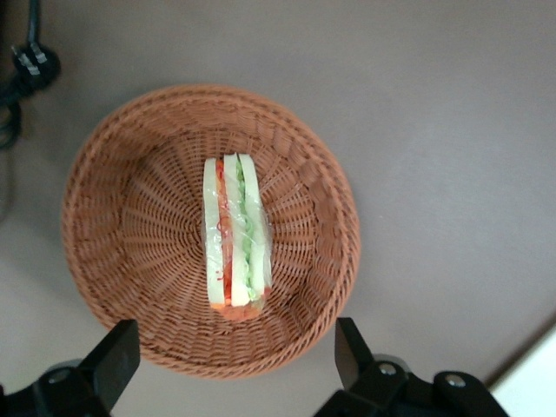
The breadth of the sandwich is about 5.3 cm.
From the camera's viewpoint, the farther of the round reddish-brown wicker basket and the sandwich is the round reddish-brown wicker basket.
